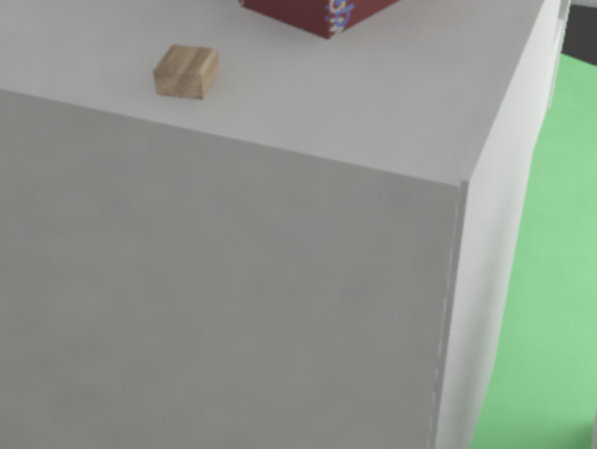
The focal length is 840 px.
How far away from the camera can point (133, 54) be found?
389 millimetres

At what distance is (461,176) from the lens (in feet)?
1.015

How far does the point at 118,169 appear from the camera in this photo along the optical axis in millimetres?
369

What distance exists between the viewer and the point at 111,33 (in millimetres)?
407

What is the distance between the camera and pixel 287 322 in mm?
387

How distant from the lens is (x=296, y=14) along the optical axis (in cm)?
40.1

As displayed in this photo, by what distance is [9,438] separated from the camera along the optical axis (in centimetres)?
57.0

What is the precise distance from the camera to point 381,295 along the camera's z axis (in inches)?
13.93
